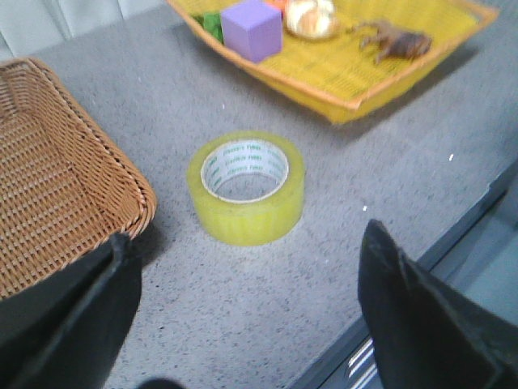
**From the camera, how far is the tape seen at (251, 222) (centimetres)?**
~34.0 cm

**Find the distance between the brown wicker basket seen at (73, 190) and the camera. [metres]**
~0.409 m

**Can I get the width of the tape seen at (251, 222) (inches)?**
~4.0 in

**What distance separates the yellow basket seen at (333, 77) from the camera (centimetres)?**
~51.8 cm

